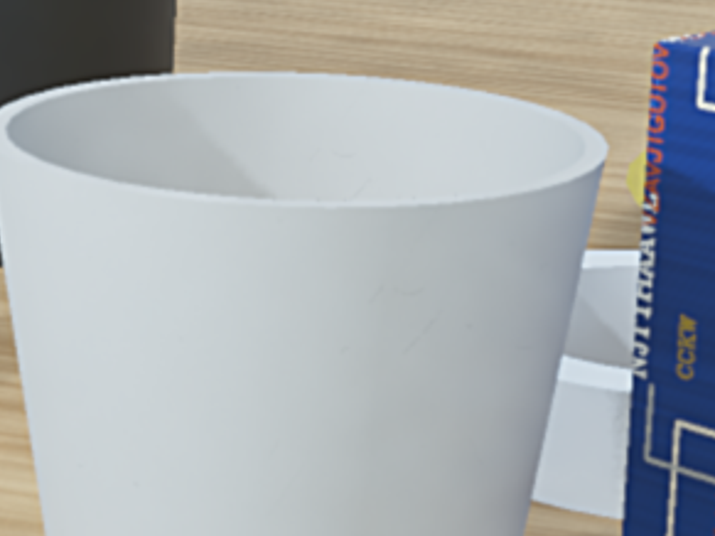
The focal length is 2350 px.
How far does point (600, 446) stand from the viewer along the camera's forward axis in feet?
1.390

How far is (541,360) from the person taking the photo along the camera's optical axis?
12.39 inches

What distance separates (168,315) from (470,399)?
41mm

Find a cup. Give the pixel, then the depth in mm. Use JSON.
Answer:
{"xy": [286, 397], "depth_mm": 295}

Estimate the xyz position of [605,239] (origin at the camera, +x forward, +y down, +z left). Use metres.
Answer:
(0.618, -0.007, -0.065)

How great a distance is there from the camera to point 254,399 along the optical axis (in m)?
0.296

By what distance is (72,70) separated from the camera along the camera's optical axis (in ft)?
1.871

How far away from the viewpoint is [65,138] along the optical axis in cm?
34.5

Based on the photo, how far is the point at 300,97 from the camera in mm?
365

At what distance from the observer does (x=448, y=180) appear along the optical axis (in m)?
0.359

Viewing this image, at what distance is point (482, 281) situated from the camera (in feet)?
0.975

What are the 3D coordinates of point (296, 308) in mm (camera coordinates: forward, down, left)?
(290, 5, 8)
